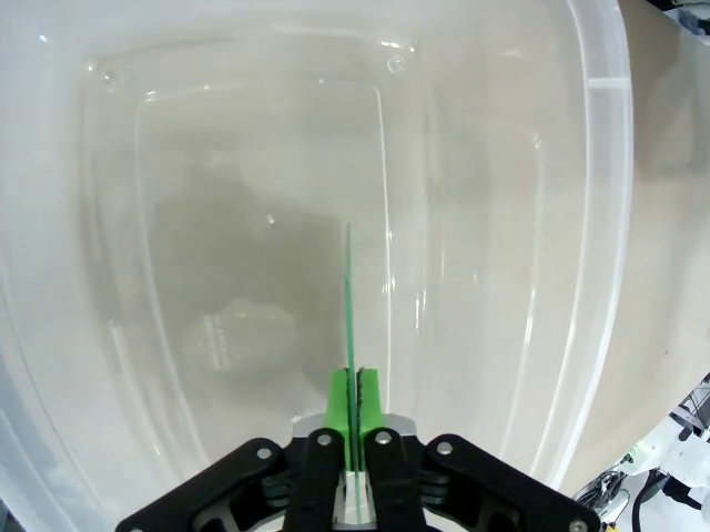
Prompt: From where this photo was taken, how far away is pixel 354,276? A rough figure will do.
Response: 20 cm or so.

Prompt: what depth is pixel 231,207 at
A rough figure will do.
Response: Close to 17 cm.

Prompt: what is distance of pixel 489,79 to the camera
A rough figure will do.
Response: 20 cm.

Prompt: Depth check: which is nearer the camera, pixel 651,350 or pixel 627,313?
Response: That would be pixel 627,313.

